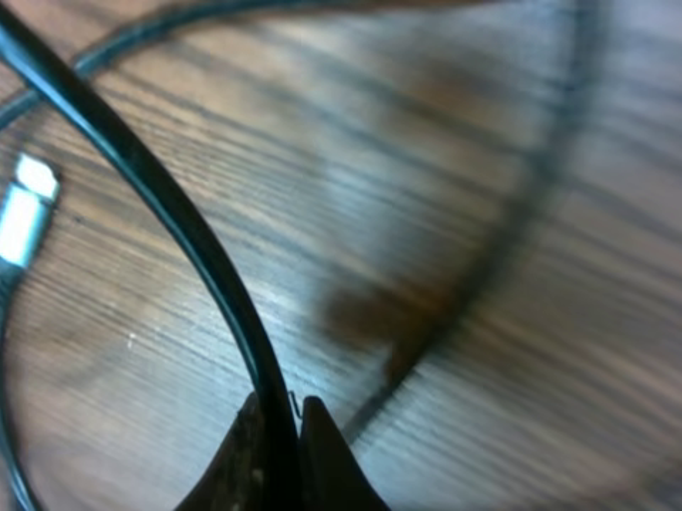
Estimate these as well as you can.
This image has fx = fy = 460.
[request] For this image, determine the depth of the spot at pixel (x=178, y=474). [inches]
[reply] The spot at pixel (x=178, y=474) sits about 5.2 in away.
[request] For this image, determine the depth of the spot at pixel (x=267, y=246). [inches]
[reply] The spot at pixel (x=267, y=246) sits about 4.2 in away.
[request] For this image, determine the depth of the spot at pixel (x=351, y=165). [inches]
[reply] The spot at pixel (x=351, y=165) sits about 3.9 in away.
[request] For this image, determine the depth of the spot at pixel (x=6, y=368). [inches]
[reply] The spot at pixel (x=6, y=368) sits about 5.3 in away.
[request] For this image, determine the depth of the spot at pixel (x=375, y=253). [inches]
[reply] The spot at pixel (x=375, y=253) sits about 4.0 in away.
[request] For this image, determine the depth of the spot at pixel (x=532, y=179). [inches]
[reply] The spot at pixel (x=532, y=179) sits about 3.7 in away.
